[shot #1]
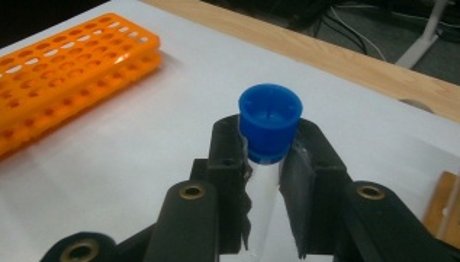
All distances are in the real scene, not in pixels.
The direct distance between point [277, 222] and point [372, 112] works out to 0.173 metres.
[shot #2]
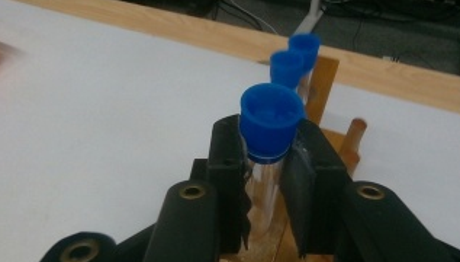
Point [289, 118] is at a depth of 0.072 metres.
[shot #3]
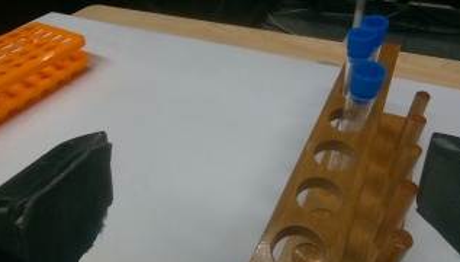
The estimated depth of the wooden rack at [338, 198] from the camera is 0.155 metres.
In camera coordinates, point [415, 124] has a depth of 0.203 metres.
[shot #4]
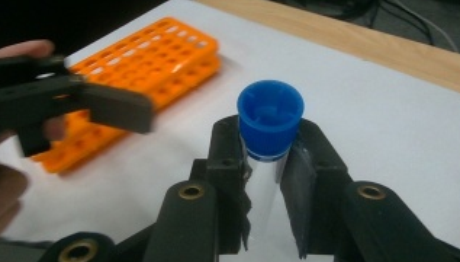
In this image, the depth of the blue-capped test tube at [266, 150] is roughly 0.084 metres.
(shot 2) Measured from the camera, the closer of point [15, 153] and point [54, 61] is point [15, 153].
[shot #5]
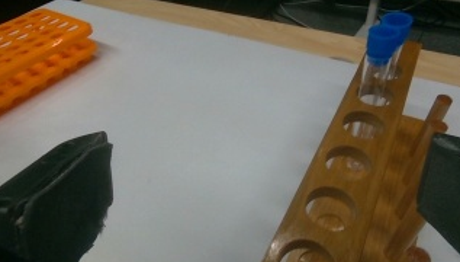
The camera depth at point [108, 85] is 0.383 metres.
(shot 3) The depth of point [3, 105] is 0.362 metres.
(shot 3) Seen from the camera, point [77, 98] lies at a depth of 0.391 metres.
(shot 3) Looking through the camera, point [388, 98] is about 0.331 metres away.
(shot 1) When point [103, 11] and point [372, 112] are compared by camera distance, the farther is point [103, 11].
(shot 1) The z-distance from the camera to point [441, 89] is 0.396 metres.
